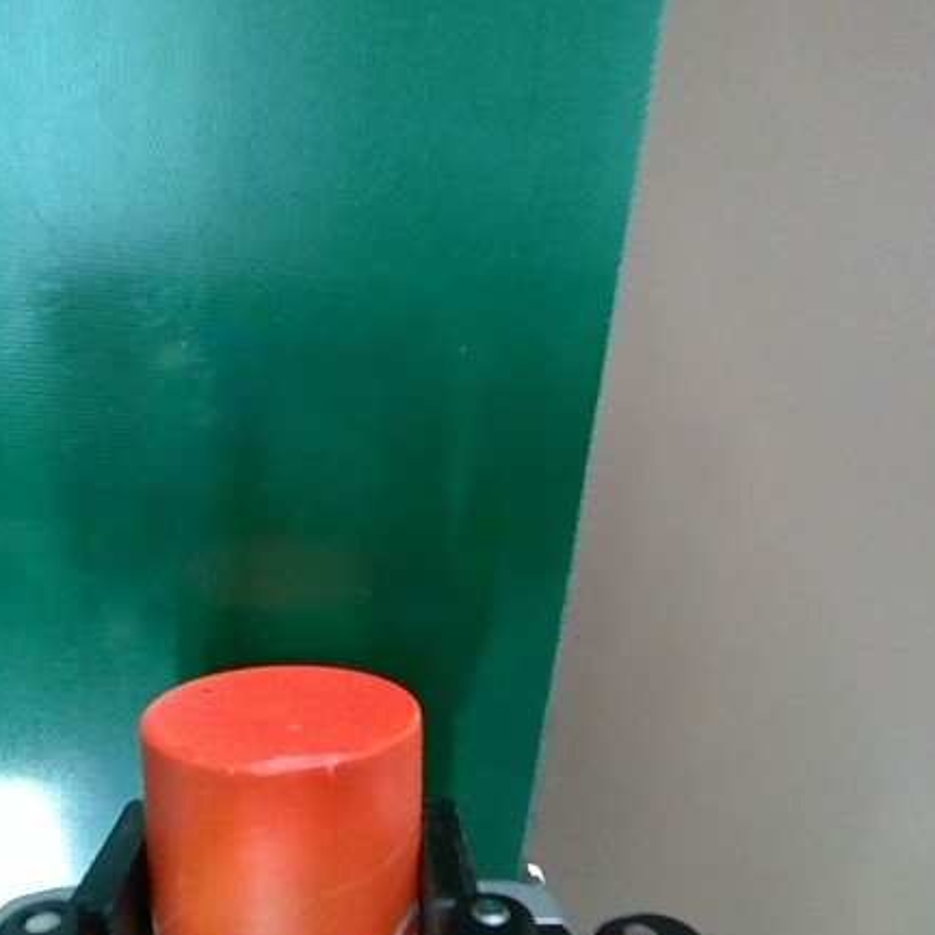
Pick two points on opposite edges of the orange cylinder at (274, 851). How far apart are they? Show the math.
Real span ≈ 4.2 cm
Edge pixels: (148, 851), (418, 851)
Span in the image = 418 - 148 = 270 px
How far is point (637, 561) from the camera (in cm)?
25.2
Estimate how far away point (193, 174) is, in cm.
14.4
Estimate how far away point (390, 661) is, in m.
0.171
